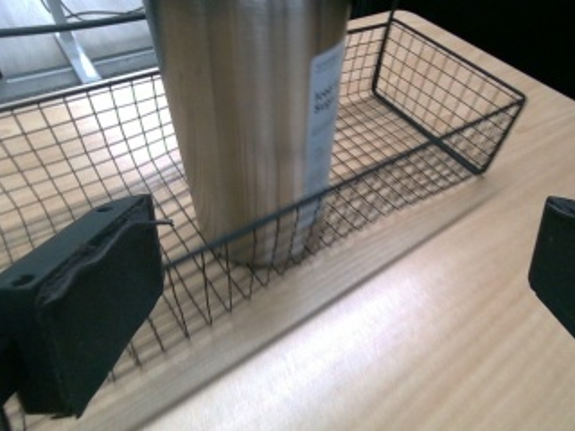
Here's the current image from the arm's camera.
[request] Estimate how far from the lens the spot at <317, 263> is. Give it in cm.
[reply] About 26.1 cm from the camera.
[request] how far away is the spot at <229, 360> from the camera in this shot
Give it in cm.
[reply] Approximately 21.8 cm.
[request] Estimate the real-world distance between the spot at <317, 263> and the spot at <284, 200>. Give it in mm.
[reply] ~68 mm
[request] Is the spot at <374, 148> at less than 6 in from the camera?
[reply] no
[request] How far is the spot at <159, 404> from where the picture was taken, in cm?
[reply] About 20.3 cm.
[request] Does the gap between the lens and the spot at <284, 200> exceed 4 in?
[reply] yes
